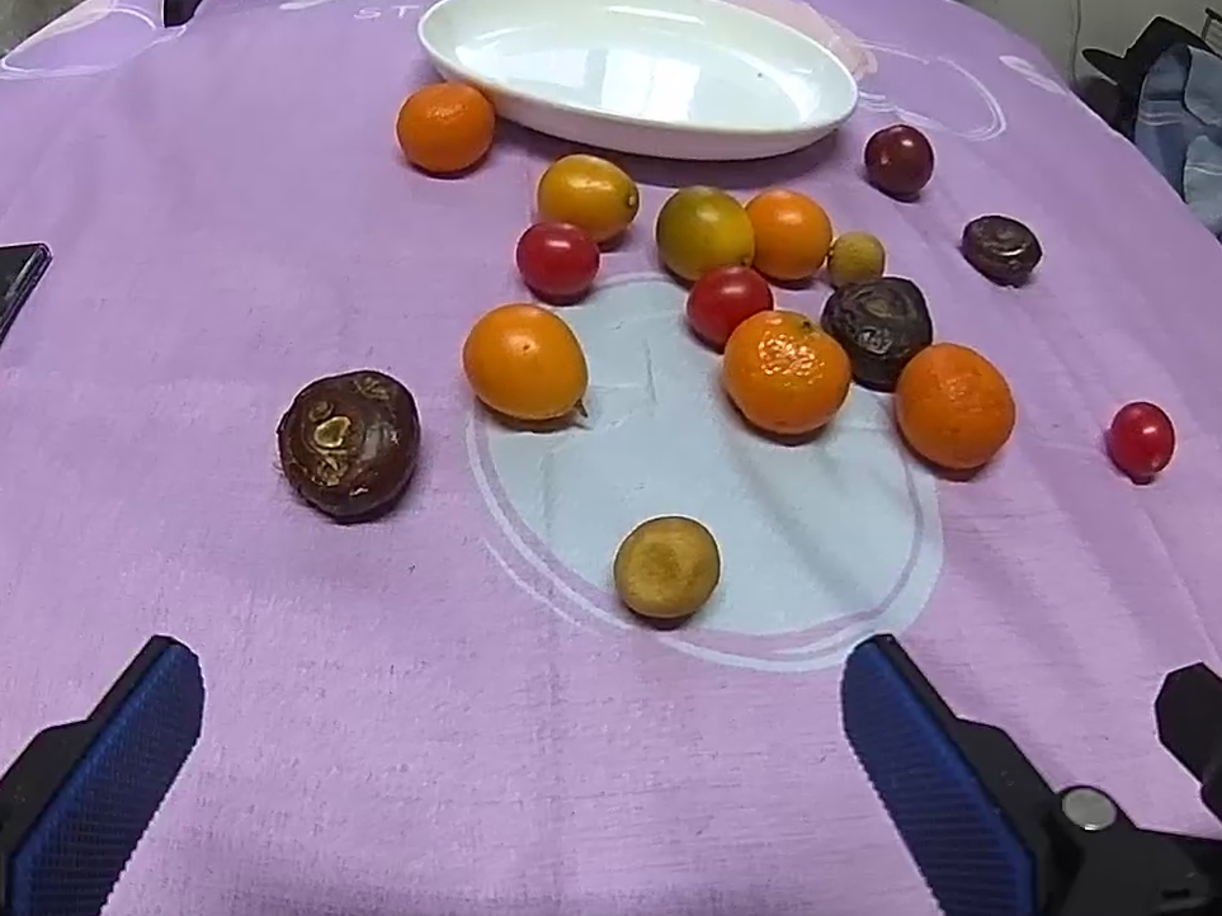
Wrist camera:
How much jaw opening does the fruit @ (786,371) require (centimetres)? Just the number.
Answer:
4.4
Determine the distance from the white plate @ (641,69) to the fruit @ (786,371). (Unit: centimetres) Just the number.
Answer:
28.8
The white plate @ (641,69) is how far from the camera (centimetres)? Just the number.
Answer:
44.1
